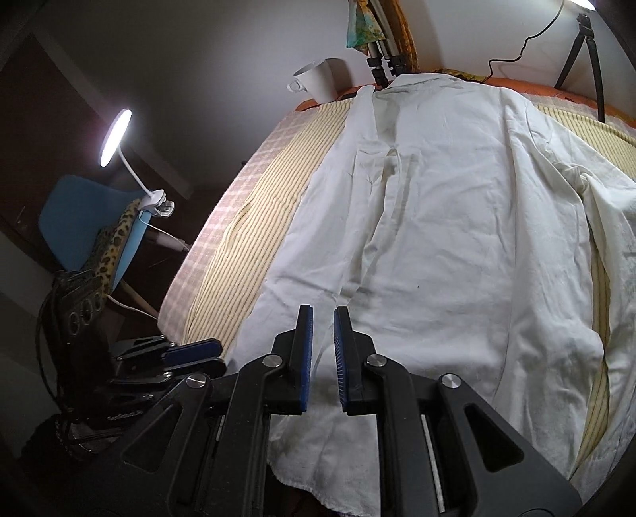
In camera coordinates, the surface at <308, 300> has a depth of 216 mm.
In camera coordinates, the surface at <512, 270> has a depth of 152 mm.
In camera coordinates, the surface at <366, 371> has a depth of 74 mm.
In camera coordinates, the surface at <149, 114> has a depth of 902 mm.
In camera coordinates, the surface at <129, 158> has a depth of 1107 mm.
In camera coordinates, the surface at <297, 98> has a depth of 601 mm.
